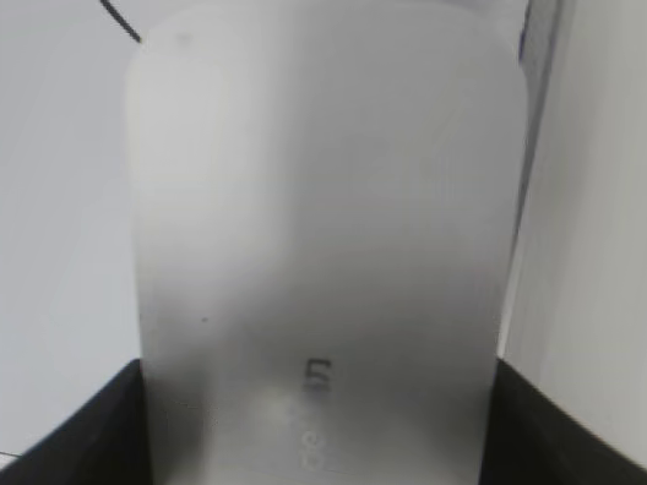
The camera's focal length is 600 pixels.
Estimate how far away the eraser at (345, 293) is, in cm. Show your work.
True size ≈ 6.1 cm
Edges: (139, 293), (503, 293)
Size in pixels = 503 − 139 = 364 px
Distance = focal length × true size ÷ size in pixels = 600 × 6.1 ÷ 364 = 10.1 cm
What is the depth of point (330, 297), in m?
0.10
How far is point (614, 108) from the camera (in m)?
0.26
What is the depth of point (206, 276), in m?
0.10
